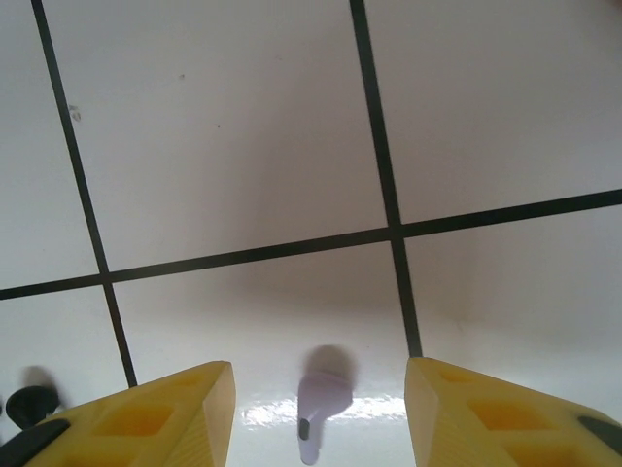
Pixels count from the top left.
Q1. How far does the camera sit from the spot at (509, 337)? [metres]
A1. 0.107 metres

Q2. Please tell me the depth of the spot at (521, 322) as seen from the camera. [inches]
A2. 4.2 inches

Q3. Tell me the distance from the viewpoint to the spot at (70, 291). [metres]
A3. 0.137 metres

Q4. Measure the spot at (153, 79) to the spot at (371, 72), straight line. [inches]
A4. 2.6 inches

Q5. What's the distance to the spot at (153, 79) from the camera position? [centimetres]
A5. 11.9 centimetres

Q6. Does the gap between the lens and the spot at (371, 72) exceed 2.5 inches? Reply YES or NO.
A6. YES

